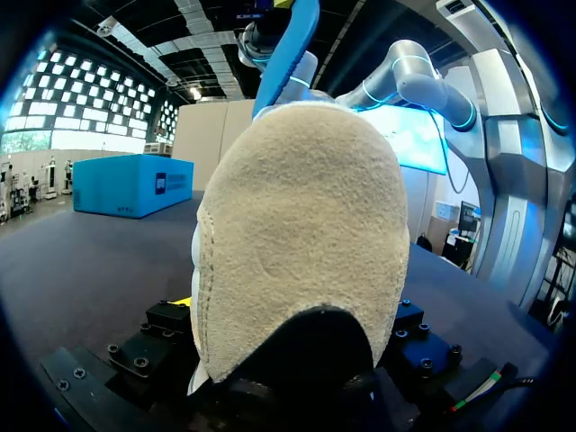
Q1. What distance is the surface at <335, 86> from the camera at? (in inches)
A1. 164.7 inches

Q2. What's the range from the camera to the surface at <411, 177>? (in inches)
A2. 83.1 inches

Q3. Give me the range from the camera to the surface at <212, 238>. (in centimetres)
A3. 5.0 centimetres

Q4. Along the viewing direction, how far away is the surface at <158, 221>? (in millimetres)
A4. 329 millimetres

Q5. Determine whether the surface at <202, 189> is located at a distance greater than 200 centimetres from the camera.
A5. yes

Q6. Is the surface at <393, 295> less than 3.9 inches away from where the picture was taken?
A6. yes

